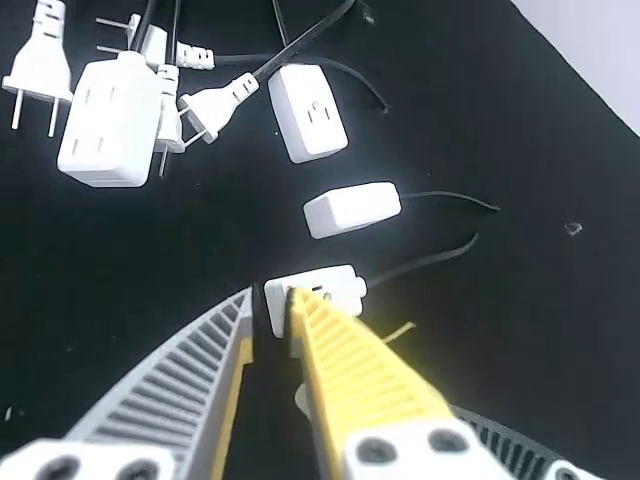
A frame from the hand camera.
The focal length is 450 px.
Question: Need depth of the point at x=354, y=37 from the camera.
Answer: 28.7 centimeters.

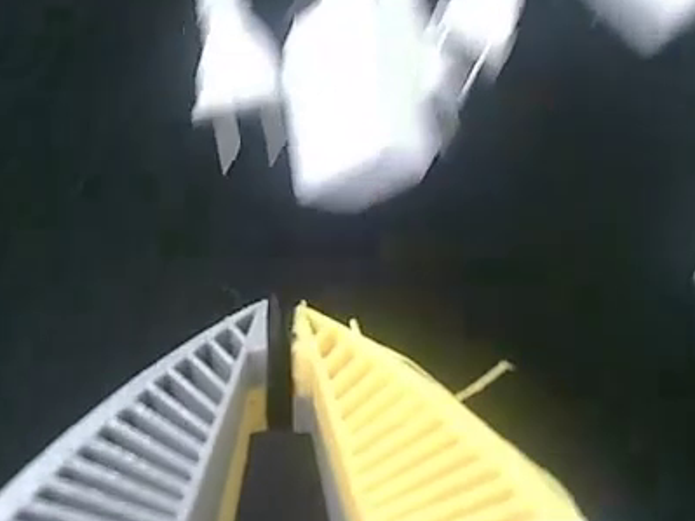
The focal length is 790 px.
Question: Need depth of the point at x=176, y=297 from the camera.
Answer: 18.9 centimeters.

